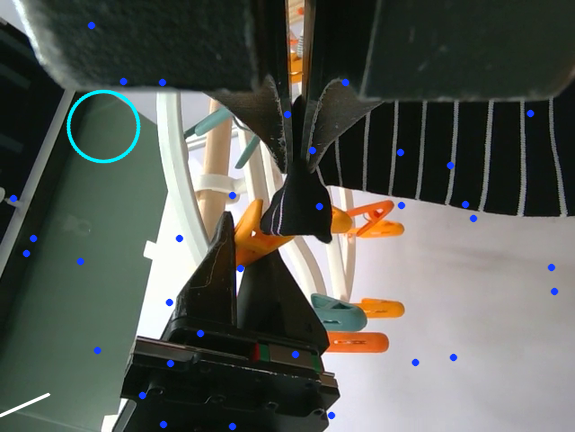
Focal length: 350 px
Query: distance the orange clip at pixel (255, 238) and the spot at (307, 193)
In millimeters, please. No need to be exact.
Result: 54 mm
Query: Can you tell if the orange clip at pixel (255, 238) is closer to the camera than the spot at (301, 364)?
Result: No
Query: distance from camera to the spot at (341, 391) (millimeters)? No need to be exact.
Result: 470 mm
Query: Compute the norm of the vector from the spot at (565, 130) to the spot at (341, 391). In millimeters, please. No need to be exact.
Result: 406 mm
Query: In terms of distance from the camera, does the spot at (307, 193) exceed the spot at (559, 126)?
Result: No
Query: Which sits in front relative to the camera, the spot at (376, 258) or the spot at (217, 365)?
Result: The spot at (217, 365)
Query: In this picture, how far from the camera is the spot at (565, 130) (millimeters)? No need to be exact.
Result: 191 mm
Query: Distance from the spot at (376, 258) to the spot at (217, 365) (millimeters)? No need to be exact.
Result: 419 mm
